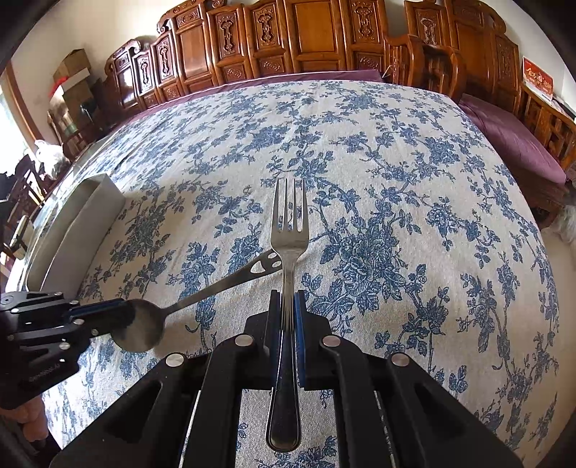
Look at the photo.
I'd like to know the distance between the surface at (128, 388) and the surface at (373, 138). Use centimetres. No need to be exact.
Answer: 36 centimetres.
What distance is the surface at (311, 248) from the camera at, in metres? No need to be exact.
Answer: 0.17 metres.
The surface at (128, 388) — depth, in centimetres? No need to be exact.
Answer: 12 centimetres.
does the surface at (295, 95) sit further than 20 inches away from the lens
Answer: No.
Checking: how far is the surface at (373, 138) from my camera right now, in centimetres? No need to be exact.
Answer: 24 centimetres.
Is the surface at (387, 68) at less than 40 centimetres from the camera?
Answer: No.
